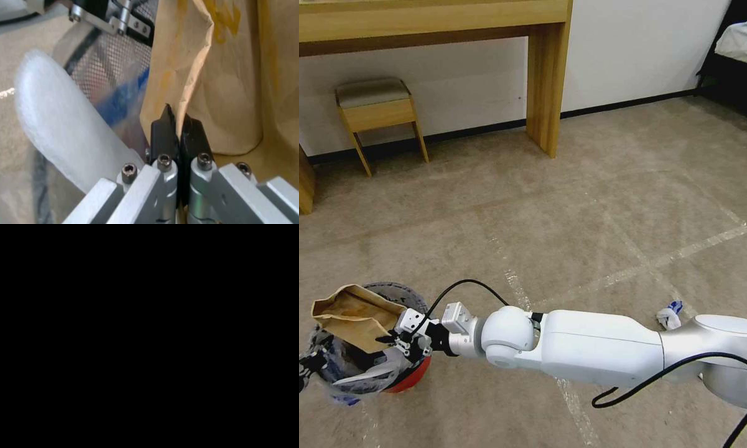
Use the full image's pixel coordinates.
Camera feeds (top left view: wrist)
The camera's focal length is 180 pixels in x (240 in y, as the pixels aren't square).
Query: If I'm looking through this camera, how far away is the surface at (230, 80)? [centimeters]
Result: around 17.3cm
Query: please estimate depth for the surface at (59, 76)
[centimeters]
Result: around 14.8cm
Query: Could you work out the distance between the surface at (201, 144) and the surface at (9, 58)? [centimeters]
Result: around 90.7cm
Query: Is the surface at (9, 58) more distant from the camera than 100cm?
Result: no
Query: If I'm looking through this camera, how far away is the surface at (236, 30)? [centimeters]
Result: around 15.9cm
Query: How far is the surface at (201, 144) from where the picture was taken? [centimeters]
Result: around 10.0cm
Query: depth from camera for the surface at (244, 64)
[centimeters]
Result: around 16.7cm
